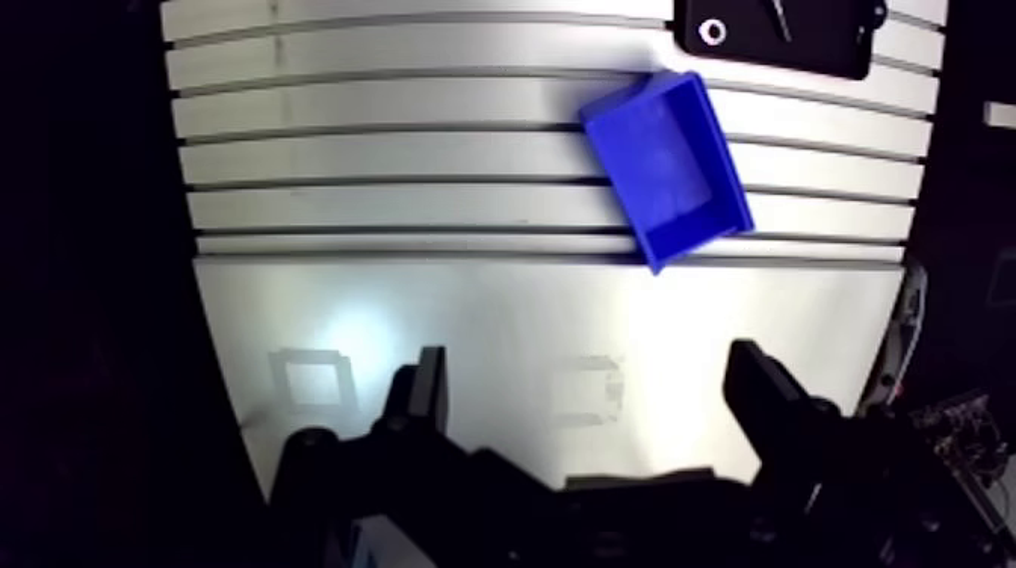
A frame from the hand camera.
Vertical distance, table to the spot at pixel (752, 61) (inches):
0.6
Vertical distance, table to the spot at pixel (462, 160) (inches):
0.0
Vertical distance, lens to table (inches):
20.4
